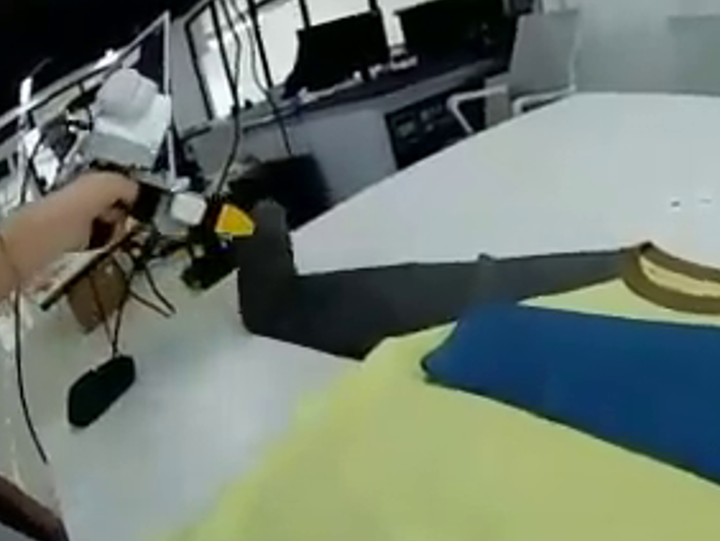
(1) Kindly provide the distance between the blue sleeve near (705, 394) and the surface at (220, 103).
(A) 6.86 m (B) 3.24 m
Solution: (A)
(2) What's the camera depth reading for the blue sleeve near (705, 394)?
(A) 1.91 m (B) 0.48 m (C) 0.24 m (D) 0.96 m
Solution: (C)
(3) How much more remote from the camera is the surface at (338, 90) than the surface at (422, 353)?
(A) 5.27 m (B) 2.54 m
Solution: (B)
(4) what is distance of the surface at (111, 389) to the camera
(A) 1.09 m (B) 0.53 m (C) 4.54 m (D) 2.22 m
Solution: (B)
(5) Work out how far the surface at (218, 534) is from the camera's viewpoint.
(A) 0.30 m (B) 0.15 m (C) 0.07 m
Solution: (A)
